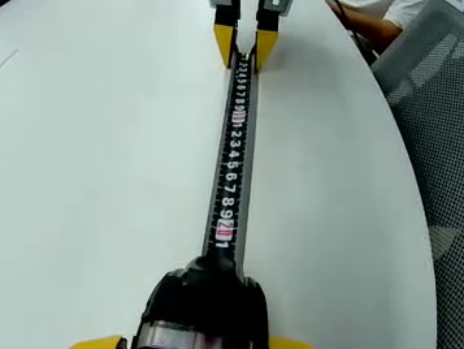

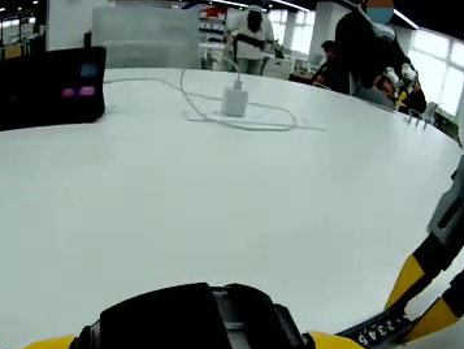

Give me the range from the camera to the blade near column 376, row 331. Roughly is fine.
approximately 15 centimetres
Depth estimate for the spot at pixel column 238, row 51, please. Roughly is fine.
approximately 266 centimetres
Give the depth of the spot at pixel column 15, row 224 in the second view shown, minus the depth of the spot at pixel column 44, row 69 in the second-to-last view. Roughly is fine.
-12 centimetres
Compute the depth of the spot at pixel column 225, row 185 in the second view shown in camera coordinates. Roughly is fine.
approximately 31 centimetres
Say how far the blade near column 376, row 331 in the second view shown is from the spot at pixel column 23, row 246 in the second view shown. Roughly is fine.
approximately 28 centimetres
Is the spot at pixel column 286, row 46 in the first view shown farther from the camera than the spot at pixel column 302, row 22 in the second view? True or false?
false
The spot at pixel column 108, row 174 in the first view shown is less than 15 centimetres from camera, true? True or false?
false
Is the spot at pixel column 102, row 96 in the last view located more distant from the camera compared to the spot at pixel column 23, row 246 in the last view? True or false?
true
